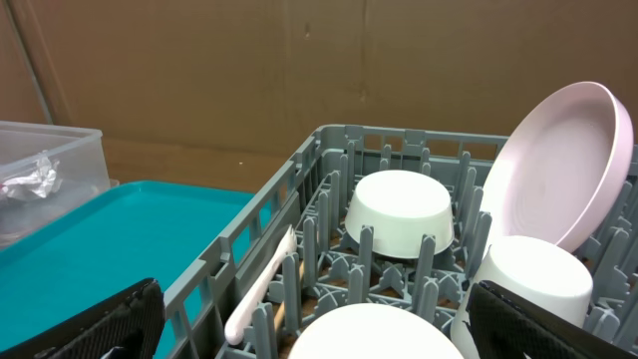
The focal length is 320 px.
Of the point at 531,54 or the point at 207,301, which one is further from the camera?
the point at 531,54

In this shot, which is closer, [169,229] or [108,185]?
[169,229]

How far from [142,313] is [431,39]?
549 mm

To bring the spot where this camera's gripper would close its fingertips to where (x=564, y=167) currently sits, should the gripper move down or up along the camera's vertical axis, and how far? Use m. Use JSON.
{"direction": "up", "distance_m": 0.045}

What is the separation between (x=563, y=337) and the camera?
61 mm

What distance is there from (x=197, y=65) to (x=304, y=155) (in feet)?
1.232

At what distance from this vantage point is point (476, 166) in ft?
1.559

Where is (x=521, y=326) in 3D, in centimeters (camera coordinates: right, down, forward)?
(4.6, 3.3, 7.2)

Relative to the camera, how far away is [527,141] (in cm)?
35.6

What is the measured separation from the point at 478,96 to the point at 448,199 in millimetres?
287

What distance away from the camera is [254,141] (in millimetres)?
694

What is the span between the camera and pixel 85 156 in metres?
0.480

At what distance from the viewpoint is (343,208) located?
446 mm

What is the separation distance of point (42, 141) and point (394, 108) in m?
0.616

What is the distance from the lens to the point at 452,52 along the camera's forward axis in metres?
0.512

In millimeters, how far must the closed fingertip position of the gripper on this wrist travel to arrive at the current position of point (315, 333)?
99

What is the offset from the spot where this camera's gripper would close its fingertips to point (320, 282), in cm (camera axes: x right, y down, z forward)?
(0.5, 7.2, 23.4)

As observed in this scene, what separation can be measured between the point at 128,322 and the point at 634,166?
0.575 metres

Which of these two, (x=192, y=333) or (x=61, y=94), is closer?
(x=192, y=333)

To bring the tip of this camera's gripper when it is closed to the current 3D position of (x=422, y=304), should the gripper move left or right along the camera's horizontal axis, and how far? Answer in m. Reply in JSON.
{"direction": "right", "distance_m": 0.074}

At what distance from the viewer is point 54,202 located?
0.472 m

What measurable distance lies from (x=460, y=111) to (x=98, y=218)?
0.591 metres

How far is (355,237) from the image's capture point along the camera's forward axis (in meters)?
0.329

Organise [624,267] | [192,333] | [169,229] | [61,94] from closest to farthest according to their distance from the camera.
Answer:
[192,333], [624,267], [169,229], [61,94]

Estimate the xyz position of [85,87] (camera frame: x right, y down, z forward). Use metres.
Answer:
(-0.565, -0.222, 0.785)

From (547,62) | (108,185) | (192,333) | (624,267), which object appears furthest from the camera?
(108,185)

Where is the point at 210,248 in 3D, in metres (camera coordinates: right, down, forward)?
(-0.081, 0.054, 0.248)
